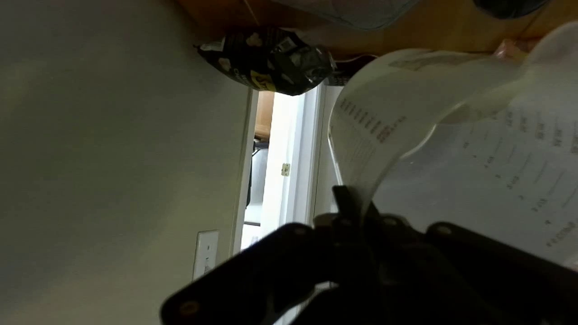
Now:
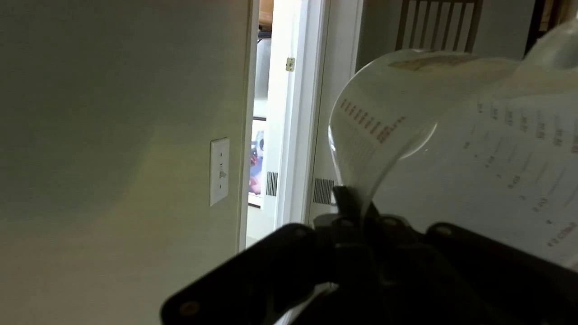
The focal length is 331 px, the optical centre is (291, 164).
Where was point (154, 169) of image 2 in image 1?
[132, 255]
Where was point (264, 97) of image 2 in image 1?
[260, 202]
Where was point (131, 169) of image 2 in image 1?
[108, 252]
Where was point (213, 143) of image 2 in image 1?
[200, 234]
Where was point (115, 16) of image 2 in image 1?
[119, 102]
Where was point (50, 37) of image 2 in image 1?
[52, 113]
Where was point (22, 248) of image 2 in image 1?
out of view
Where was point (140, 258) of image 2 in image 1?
out of view
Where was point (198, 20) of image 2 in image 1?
[198, 115]
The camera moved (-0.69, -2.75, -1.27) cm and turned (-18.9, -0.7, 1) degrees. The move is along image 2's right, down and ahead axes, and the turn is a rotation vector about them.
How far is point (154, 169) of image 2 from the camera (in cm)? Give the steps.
Match in image 1: (132, 255)
Lens distortion: small
Corrected for the turn = (132, 255) rotated by (18.9, 0.7, -1) degrees = (143, 146)
Disparity in y = 146 - 169 = -23 px
Pixels from centre = 146 - 164 = -18 px
Depth = (focal length * move down - pixels from centre * move ahead) / disparity = (331 * (-2.75) - (-18) * (-1.27)) / (-23) = (-910.25 - 22.86) / (-23) = -933.11 / (-23) = 40.6 cm
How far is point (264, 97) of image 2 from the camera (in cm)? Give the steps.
Match in image 1: (260, 202)
Lens distortion: small
Corrected for the turn = (260, 202) rotated by (18.9, 0.7, -1) degrees = (263, 92)
Disparity in y = 92 - 97 = -5 px, too small to triangulate
Depth ~ 185.9 cm
